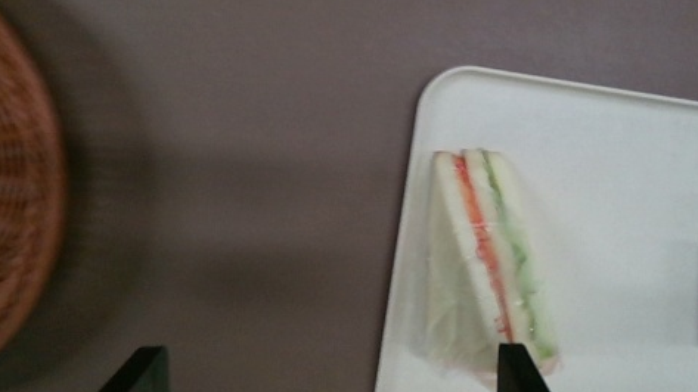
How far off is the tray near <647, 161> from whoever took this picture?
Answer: 39.9 centimeters
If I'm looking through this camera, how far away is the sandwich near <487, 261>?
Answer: 34.0 centimeters
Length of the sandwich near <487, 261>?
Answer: 15.4 centimeters
